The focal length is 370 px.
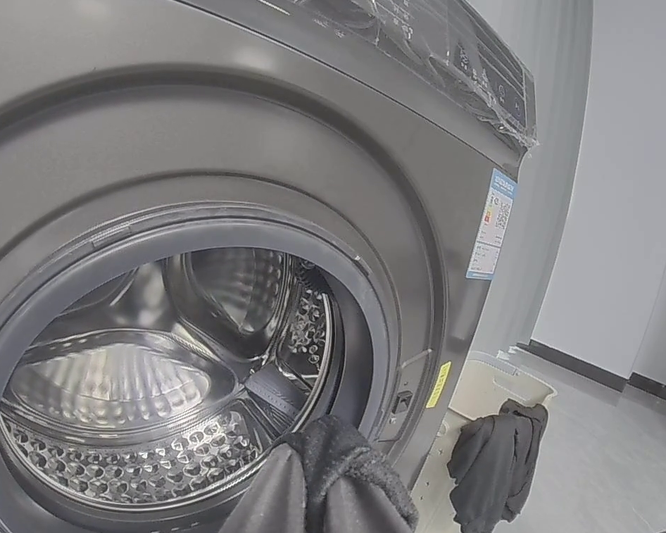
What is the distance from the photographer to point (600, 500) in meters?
0.887

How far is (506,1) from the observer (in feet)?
3.894

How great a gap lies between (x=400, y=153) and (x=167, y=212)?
16.4cm

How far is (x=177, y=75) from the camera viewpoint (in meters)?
0.150

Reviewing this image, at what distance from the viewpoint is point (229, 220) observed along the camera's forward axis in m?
0.191

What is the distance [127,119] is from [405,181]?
191 mm

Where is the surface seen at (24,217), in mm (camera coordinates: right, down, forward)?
(-138, -21, 131)

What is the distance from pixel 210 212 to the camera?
183 mm

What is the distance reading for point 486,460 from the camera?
559 millimetres

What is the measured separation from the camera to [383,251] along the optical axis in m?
0.282

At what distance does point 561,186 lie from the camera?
1.935m

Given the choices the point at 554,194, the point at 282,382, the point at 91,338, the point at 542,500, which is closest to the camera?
the point at 91,338

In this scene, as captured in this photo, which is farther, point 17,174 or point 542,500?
point 542,500

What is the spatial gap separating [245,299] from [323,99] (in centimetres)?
41.7

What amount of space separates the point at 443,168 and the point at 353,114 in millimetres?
106

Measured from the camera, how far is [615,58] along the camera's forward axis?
6.008 ft

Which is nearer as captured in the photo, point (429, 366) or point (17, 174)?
point (17, 174)

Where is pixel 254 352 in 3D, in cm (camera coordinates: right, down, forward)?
(-13.2, 14.7, 60.5)

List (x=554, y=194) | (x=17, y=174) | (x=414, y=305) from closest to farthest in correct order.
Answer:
(x=17, y=174)
(x=414, y=305)
(x=554, y=194)

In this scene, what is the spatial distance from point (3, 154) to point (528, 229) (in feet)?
6.627

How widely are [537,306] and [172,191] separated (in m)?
2.468

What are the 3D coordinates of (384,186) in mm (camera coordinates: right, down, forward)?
(37, -57, 258)

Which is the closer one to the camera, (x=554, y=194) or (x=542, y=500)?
(x=542, y=500)
